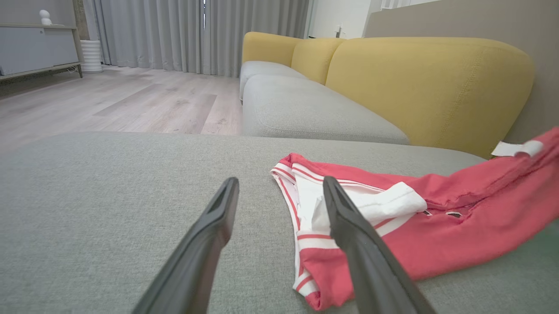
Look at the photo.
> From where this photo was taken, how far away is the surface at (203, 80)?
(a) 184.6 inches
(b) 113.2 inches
b
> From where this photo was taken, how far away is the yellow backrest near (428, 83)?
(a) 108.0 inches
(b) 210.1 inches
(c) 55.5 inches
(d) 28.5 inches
d
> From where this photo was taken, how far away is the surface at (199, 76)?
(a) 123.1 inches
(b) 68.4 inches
a
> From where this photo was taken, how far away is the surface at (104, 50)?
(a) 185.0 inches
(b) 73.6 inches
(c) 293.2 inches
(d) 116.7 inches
d
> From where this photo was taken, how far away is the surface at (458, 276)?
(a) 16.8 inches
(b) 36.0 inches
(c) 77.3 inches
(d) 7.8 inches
d
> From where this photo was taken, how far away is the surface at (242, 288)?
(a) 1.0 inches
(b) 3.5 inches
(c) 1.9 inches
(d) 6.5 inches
d
